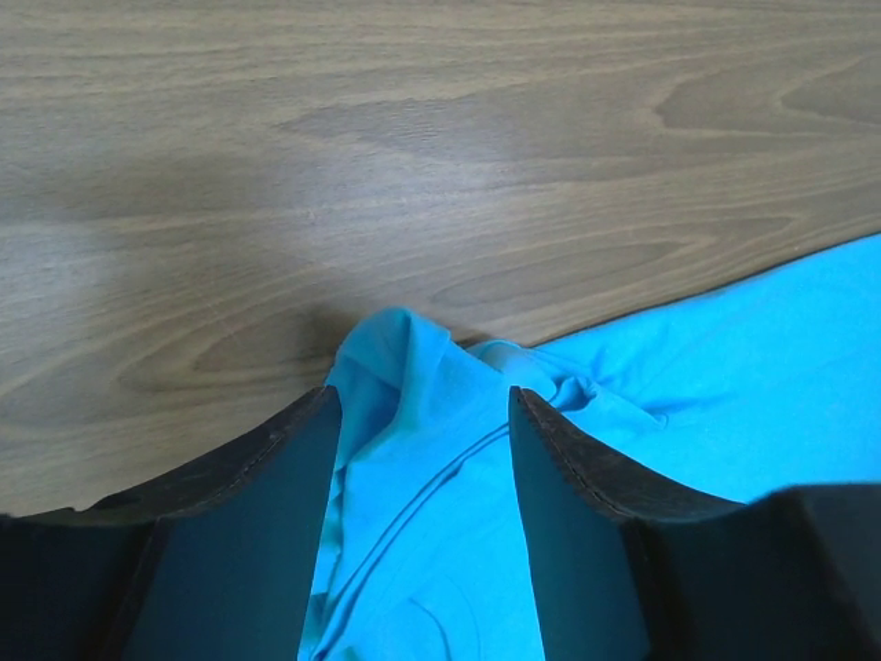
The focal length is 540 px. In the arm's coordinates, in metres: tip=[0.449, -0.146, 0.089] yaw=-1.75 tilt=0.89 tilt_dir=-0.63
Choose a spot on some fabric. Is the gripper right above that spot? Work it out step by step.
Fabric: at (738, 389)
Going straight down, the gripper lands at: (371, 373)
Error right in the picture ≈ 0.253 m
Error up in the picture ≈ -0.039 m
Picture right, in the arm's axes = (cos(yaw), sin(yaw)) = (cos(-1.75), sin(-1.75)) = (-0.178, -0.984)
Picture up, in the arm's axes = (-sin(yaw), cos(yaw)) = (0.984, -0.178)
Move = error right × picture right + error up × picture up = 0.253 × (-0.178, -0.984) + (-0.039) × (0.984, -0.178) = (-0.083, -0.242) m
Goal = tip + move = (0.449, -0.146) + (-0.083, -0.242) = (0.366, -0.388) m
Distance to move = √((-0.083)² + (-0.242)²) = 0.256 m
Lined up (within 0.02 m)? 0.256 ≥ 0.02, so no
